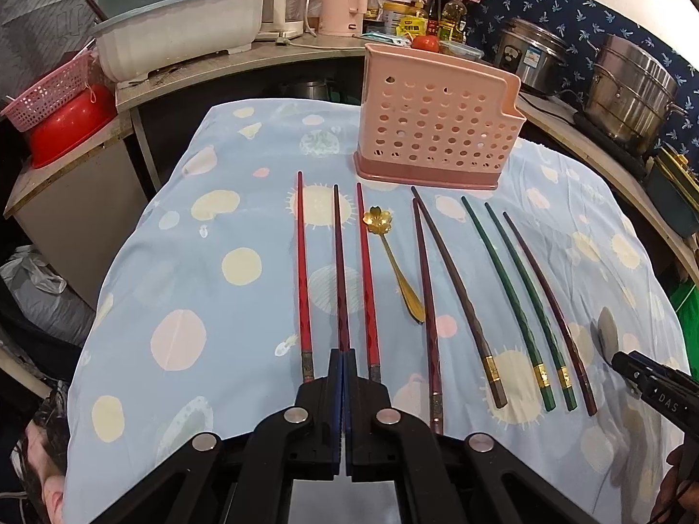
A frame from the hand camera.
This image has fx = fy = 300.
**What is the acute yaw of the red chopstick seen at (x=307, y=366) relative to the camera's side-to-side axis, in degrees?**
about 83 degrees

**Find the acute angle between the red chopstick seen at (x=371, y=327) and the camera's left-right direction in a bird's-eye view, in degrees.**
about 88 degrees

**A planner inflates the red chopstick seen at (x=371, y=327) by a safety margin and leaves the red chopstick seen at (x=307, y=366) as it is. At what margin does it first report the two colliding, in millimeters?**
about 37 mm

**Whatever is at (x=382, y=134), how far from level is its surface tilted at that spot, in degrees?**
about 88 degrees

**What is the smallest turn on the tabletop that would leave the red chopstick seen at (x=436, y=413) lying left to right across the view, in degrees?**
about 84 degrees

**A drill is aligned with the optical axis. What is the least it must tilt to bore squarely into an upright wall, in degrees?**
about 50 degrees

